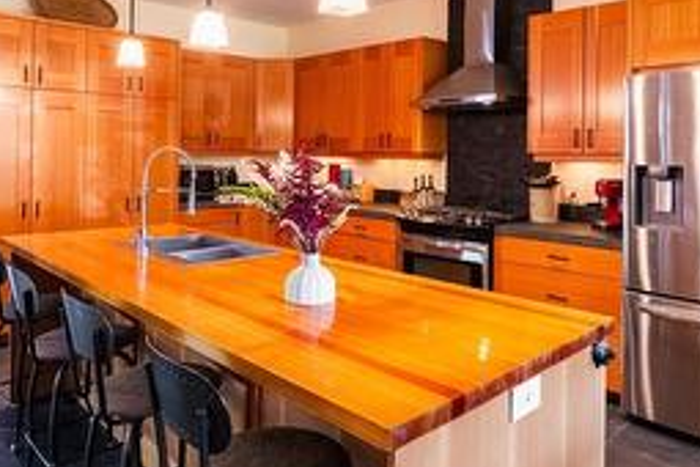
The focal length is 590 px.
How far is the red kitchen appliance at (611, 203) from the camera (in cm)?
358.4
